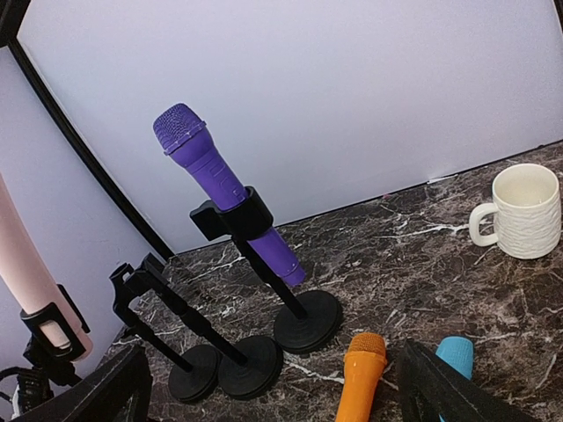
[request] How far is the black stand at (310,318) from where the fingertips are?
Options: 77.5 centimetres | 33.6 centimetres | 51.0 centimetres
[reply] 33.6 centimetres
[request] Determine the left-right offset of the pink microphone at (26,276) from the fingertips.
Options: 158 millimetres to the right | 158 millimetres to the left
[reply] 158 millimetres to the left
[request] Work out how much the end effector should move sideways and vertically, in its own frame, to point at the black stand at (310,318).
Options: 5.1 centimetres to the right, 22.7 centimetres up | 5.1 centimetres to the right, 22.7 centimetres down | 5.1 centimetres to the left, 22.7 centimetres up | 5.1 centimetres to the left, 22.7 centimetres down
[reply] 5.1 centimetres to the right, 22.7 centimetres down
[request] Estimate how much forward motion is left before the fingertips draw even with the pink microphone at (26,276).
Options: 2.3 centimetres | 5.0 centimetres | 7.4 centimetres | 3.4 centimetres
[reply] 5.0 centimetres
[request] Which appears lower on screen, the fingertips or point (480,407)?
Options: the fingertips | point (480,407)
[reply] point (480,407)
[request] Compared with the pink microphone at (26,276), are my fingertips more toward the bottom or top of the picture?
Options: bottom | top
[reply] bottom
